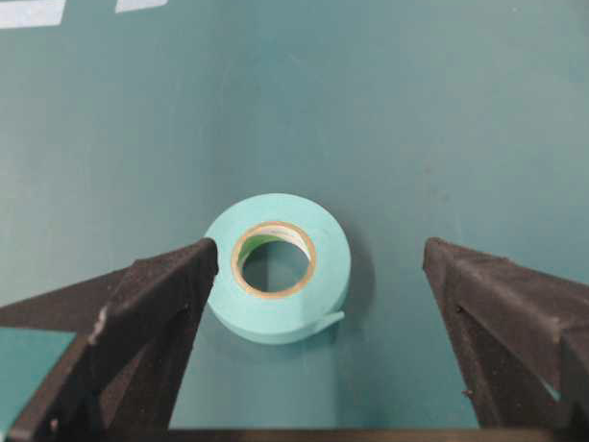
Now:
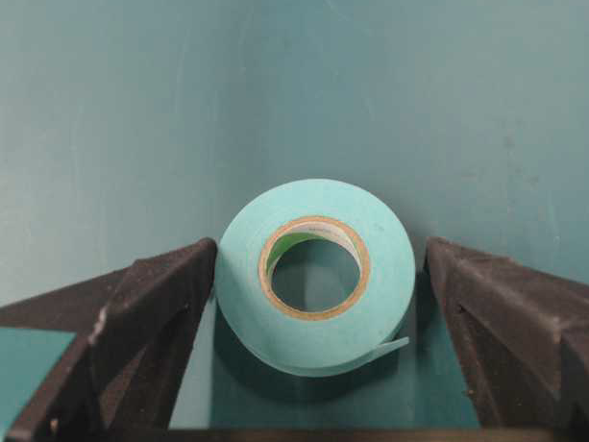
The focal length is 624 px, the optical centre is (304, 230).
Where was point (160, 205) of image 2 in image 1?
[154, 213]
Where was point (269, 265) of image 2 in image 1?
[240, 259]
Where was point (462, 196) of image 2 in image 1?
[390, 208]
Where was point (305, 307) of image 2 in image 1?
[266, 289]
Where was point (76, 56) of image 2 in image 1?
[86, 94]
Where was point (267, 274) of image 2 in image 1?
[238, 265]
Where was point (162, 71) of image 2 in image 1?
[157, 108]
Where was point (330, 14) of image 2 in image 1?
[291, 65]
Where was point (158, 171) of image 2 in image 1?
[152, 186]
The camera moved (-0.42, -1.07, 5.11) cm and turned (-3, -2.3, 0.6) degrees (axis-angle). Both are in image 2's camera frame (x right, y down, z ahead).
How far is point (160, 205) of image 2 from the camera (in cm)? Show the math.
Same point in image 1: (154, 213)
Lens distortion: small
Corrected for the turn = (154, 213) rotated by (3, 2.3, -0.6) degrees = (180, 182)
Disparity in y = 182 - 205 = -23 px
Pixels from centre = 182 - 230 = -48 px
Depth = (focal length * move down - pixels from centre * move ahead) / disparity = (624 * (-1.07) - (-48) * 5.11) / (-23) = (-667.68 - (-245.28)) / (-23) = -422.4 / (-23) = 18.4 cm
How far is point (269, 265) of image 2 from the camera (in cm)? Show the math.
Same point in image 1: (240, 259)
Lens distortion: small
Corrected for the turn = (240, 259) rotated by (3, 2.3, -0.6) degrees = (265, 227)
Disparity in y = 227 - 265 = -38 px
Pixels from centre = 227 - 230 = -3 px
Depth = (focal length * move down - pixels from centre * move ahead) / disparity = (624 * (-1.07) - (-3) * 5.11) / (-38) = (-667.68 - (-15.33)) / (-38) = -652.35 / (-38) = 17.2 cm
